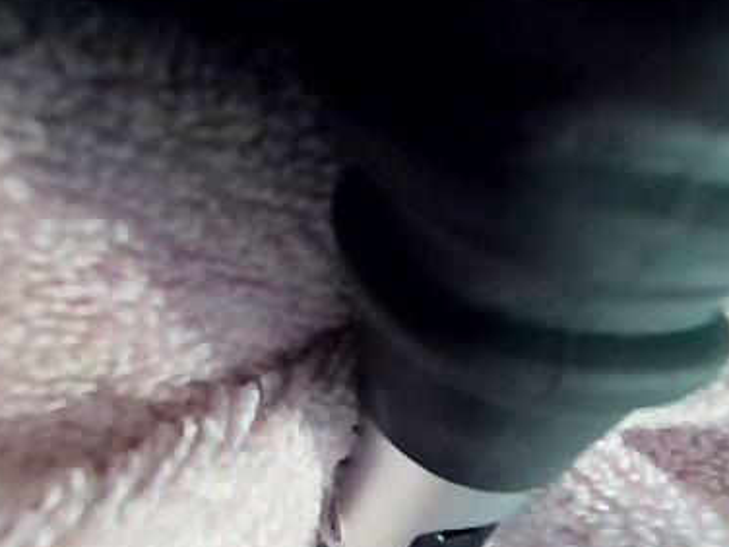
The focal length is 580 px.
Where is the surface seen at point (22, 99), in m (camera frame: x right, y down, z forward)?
(-0.051, -0.026, 0.087)

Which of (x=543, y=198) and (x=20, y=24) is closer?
(x=543, y=198)

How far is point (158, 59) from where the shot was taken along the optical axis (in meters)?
0.095

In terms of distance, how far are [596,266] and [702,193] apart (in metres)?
0.013

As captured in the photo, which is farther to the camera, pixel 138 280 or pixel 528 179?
pixel 138 280

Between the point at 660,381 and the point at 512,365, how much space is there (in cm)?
2.0

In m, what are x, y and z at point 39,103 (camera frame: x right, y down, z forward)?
(-0.049, -0.025, 0.088)

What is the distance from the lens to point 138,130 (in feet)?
0.306

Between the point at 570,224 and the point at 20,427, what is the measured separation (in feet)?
0.244

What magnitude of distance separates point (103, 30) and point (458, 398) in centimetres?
7.8

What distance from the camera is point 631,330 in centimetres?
8.0

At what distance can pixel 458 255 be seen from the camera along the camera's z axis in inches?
2.86

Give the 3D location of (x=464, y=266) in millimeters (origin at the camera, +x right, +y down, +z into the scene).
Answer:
(12, -1, 73)

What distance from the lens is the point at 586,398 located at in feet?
0.258

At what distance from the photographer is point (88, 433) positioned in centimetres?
7.9

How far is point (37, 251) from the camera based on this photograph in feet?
0.272

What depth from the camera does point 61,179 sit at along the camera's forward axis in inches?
3.42

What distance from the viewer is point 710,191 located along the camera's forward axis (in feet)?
0.216

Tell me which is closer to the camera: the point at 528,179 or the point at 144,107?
the point at 528,179

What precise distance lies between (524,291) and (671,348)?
0.023 metres

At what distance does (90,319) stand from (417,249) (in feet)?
0.160
